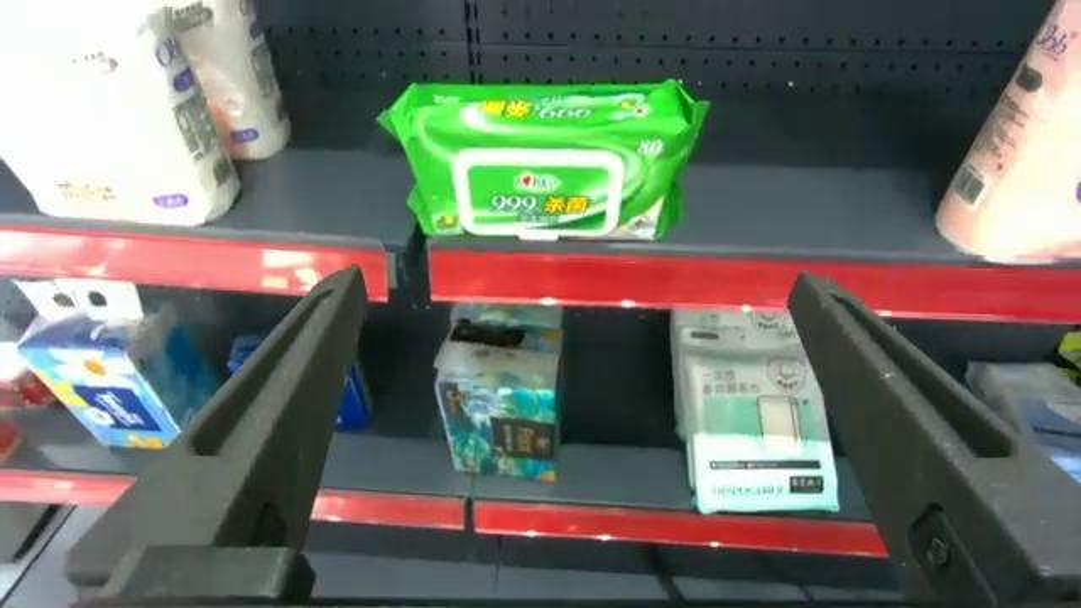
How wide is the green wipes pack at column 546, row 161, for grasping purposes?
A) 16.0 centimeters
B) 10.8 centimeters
B)
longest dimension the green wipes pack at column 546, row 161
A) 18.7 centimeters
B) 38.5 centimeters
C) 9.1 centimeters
A)
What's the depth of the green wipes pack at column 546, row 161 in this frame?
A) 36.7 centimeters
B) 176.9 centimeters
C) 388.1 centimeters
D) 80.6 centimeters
A)
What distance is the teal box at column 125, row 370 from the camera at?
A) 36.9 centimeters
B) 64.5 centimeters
B)
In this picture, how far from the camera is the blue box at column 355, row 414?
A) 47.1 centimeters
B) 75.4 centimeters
B)
